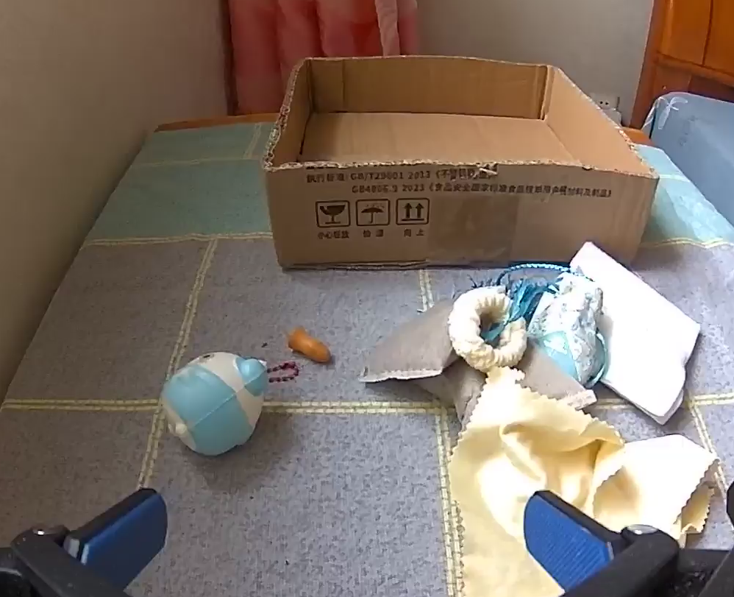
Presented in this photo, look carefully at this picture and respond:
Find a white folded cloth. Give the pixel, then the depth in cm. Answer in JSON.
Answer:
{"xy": [640, 334], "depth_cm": 27.7}

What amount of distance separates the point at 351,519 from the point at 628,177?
0.256 m

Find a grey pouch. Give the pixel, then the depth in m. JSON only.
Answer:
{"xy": [417, 350], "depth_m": 0.255}

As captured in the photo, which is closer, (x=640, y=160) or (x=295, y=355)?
(x=295, y=355)

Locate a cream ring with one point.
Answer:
[487,327]

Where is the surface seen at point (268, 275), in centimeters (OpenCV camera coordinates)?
(-6.3, -1.5, 35.1)

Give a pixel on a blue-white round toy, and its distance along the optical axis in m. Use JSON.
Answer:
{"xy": [212, 401], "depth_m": 0.227}

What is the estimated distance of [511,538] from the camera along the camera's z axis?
21.3cm

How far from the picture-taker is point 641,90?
114.9cm

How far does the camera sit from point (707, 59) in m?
1.000

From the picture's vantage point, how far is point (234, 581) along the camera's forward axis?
0.201 m

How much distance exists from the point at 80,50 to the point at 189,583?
41.2 centimetres

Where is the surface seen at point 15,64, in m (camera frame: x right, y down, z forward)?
(-0.235, -0.168, 0.294)

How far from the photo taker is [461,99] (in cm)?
51.6

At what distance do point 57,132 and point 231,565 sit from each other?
1.119 ft

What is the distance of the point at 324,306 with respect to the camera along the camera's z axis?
1.079 ft

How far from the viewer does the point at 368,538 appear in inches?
8.60

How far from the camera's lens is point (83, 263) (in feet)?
1.201

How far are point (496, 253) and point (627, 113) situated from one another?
1.228m

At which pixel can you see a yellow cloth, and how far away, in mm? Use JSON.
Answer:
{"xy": [542, 460], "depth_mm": 217}

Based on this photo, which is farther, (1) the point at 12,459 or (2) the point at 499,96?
(2) the point at 499,96

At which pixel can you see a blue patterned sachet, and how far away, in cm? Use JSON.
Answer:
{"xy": [562, 322], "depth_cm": 26.8}

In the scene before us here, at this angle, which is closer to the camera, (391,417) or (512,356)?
(512,356)
